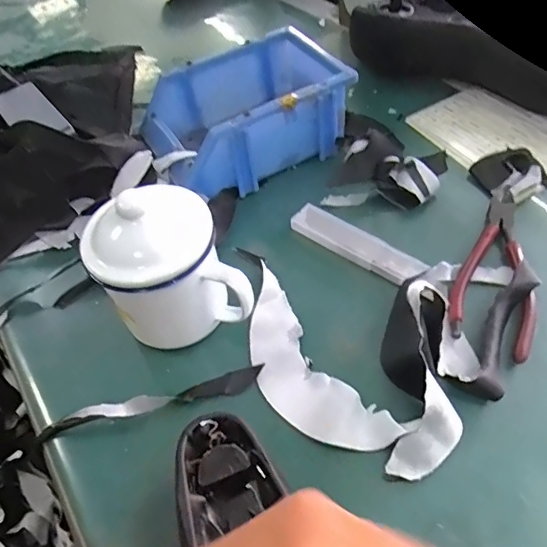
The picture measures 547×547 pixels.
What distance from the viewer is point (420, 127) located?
1.653 ft

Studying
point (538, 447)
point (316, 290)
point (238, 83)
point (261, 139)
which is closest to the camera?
point (538, 447)

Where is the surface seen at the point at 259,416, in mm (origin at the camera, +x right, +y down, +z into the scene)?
(-9, 93, 325)

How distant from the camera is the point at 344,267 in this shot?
0.408 metres

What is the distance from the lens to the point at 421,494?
0.286 meters

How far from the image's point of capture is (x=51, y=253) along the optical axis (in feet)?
1.450

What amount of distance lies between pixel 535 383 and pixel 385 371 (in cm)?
9.5

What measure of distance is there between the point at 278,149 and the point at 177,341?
0.655 ft

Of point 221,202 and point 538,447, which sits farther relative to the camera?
point 221,202

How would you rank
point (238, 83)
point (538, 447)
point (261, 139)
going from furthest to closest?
point (238, 83), point (261, 139), point (538, 447)

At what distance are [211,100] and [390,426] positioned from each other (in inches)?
14.42

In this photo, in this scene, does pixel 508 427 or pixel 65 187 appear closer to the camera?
pixel 508 427

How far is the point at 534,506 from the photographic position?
277 millimetres

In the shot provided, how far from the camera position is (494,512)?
0.906 ft

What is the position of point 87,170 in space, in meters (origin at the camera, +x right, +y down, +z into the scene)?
(-0.162, -0.090, 0.437)

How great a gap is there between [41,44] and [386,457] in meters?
0.752

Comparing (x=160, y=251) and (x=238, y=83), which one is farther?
(x=238, y=83)

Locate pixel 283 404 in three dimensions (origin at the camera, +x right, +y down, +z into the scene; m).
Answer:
(0.007, 0.085, 0.328)

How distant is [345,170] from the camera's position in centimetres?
45.2

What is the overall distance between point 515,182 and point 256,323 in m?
0.252

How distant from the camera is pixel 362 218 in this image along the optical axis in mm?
444

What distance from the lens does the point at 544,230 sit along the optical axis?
1.294 ft

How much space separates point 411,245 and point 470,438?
180 mm
